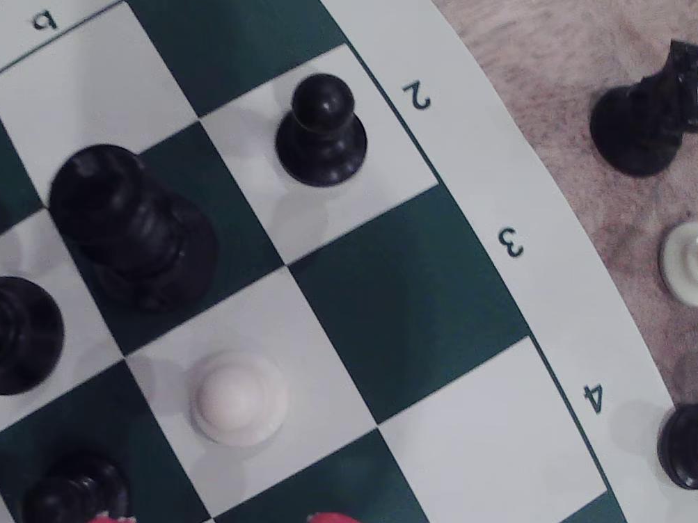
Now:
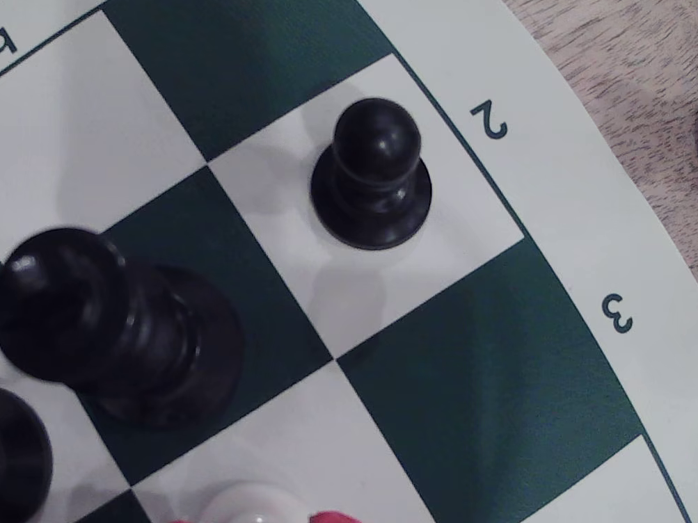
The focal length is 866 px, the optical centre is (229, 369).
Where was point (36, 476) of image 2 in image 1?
[50, 348]
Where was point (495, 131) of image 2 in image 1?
[420, 103]
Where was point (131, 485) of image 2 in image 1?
[125, 356]
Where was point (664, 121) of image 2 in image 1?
[562, 101]
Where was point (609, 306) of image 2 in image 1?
[505, 236]
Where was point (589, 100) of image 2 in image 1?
[500, 83]
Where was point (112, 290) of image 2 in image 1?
[133, 185]
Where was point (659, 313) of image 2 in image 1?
[546, 244]
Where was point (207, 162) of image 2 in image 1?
[198, 118]
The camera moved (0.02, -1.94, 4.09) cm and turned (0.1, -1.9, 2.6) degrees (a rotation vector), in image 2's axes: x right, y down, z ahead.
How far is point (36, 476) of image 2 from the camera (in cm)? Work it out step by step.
Same point in image 1: (50, 348)
Lens distortion: small
Corrected for the turn = (50, 348) rotated by (-0.1, 1.9, -2.6) degrees = (79, 357)
Shift in y = 357 - 476 = -119 px
Pixels from centre = 357 - 369 = -12 px
Depth = (focal length × move down - pixels from centre × move ahead) / shift = (866 × (-1.94) - (-12) × 4.09) / (-119) = (-1680.04 - (-49.08)) / (-119) = -1630.96 / (-119) = 13.7 cm
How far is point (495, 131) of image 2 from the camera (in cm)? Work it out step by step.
Same point in image 1: (420, 103)
Lens distortion: too large to triangulate
Depth ≈ 12.8 cm
